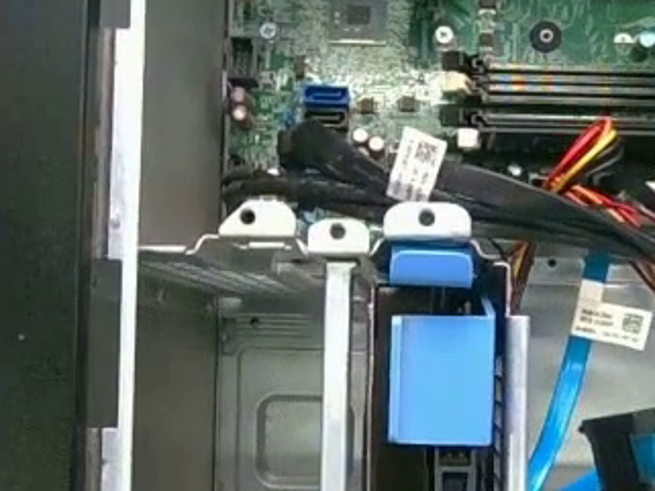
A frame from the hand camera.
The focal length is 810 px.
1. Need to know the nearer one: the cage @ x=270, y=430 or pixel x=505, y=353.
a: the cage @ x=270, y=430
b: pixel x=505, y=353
b
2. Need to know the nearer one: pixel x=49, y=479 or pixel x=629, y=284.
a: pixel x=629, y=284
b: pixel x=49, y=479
b
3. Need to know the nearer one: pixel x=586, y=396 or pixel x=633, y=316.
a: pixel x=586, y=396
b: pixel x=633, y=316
b
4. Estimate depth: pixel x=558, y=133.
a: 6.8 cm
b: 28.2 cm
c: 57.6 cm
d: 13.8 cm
b
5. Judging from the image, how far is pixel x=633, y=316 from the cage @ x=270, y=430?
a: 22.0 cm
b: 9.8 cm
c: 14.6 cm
c
